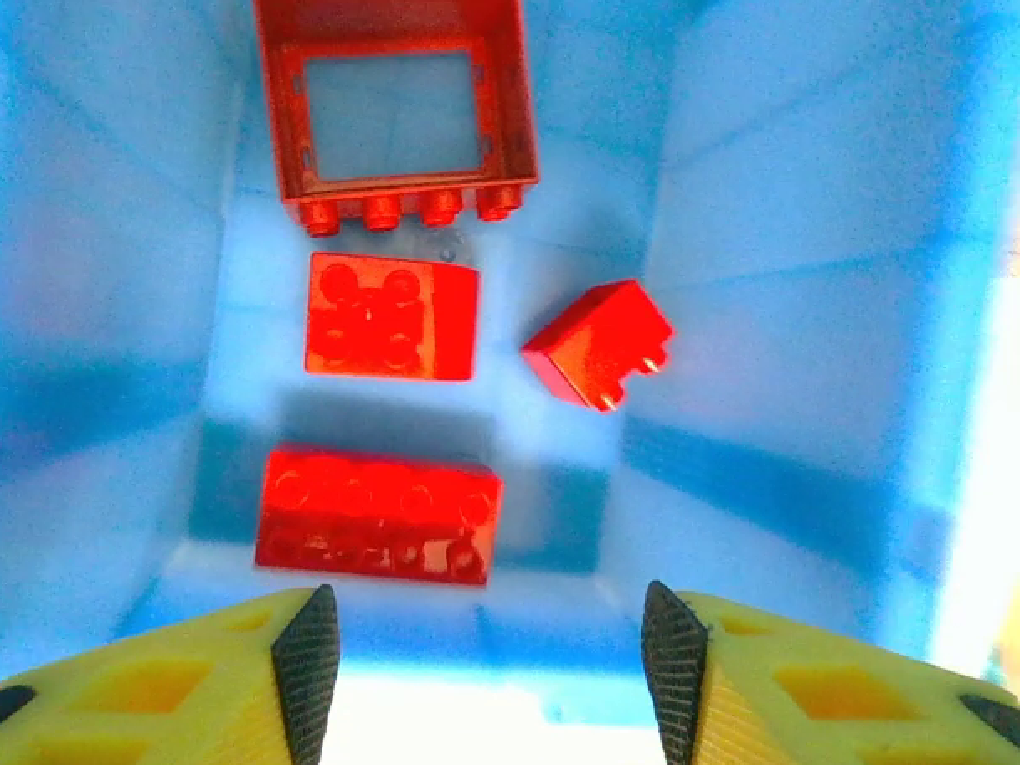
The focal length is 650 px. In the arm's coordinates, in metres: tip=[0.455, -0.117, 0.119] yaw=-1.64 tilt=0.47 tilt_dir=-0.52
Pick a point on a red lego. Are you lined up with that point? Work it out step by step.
Red lego: at (355, 514)
Spot straight below the gripper: (428, 496)
Gap right in the image ≈ -0.019 m
Gap up in the image ≈ -0.003 m
Image right, in the arm's axes = (cos(yaw), sin(yaw)) = (cos(-1.64), sin(-1.64)) = (-0.069, -0.998)
Image up, in the arm's axes = (-sin(yaw), cos(yaw)) = (0.998, -0.069)
Move = gap right × image right + gap up × image up = -0.019 × (-0.069, -0.998) + (-0.003) × (0.998, -0.069) = (-0.002, 0.019) m
New position = tip + move = (0.455, -0.117) + (-0.002, 0.019) = (0.453, -0.098) m
Length of the move = √((-0.002)² + 0.019²) = 0.019 m
Lined up (within 0.02 m)? 0.019 < 0.02, so yes
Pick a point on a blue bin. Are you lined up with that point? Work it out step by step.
Blue bin: at (788, 154)
Spot straight below the gripper: (428, 496)
Gap right in the image ≈ 0.076 m
Gap up in the image ≈ 0.082 m
Image right, in the arm's axes = (cos(yaw), sin(yaw)) = (cos(-1.64), sin(-1.64)) = (-0.069, -0.998)
Image up, in the arm's axes = (-sin(yaw), cos(yaw)) = (0.998, -0.069)
Move = gap right × image right + gap up × image up = 0.076 × (-0.069, -0.998) + 0.082 × (0.998, -0.069) = (0.077, -0.082) m
New position = tip + move = (0.455, -0.117) + (0.077, -0.082) = (0.532, -0.199) m
Length of the move = √(0.077² + (-0.082)²) = 0.112 m
Lined up (within 0.02 m)? 0.112 ≥ 0.02, so no
